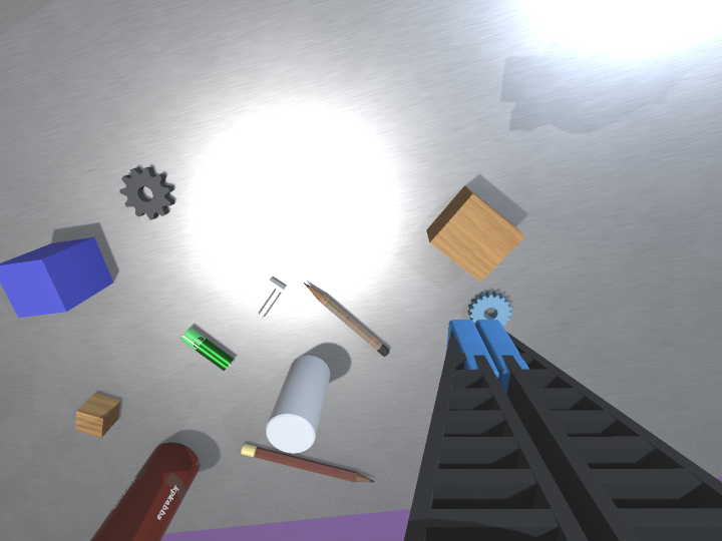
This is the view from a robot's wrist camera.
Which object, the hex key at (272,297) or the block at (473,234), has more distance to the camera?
The hex key.
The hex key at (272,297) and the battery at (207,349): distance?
Roughly 83 millimeters.
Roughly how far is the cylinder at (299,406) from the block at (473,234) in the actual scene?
Roughly 187 millimeters.
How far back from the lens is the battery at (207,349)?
Roughly 372 millimeters.
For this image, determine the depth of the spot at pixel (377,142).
Roughly 305 millimeters.
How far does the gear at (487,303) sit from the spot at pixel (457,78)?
Roughly 175 millimeters.
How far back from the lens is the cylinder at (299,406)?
Roughly 316 millimeters.
